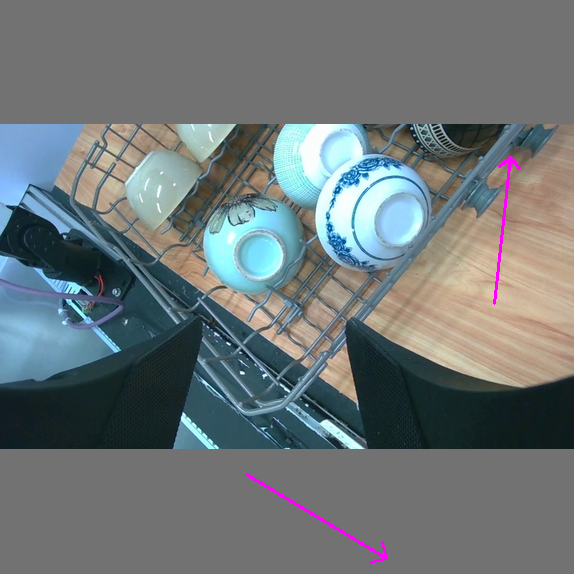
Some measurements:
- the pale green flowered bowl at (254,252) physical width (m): 0.110
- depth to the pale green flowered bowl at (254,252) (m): 0.290
